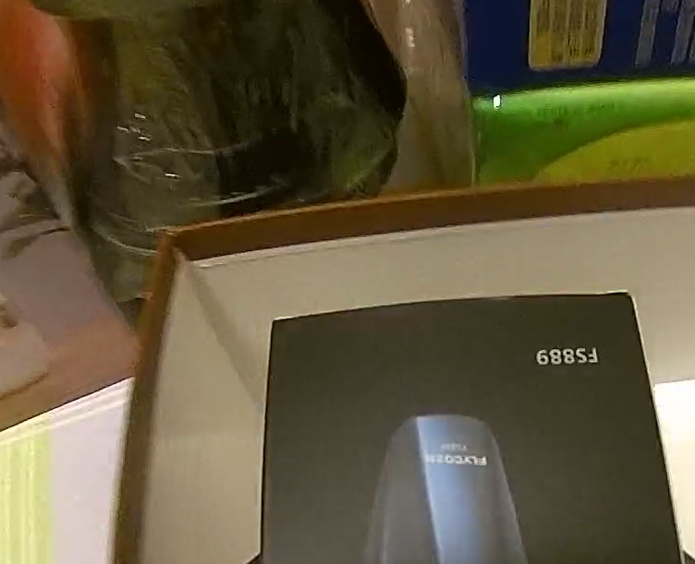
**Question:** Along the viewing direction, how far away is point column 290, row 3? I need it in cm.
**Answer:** Roughly 21.4 centimetres.

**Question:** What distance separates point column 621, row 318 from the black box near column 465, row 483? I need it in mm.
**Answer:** Roughly 45 millimetres in a straight line.

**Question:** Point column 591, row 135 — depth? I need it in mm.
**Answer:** Maybe 259 millimetres.

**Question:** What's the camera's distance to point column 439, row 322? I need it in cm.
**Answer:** 13.1 centimetres, roughly.

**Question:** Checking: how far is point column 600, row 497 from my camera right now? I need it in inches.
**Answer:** 4.2 inches from the camera.

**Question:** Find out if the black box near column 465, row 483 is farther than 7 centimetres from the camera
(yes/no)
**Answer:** yes

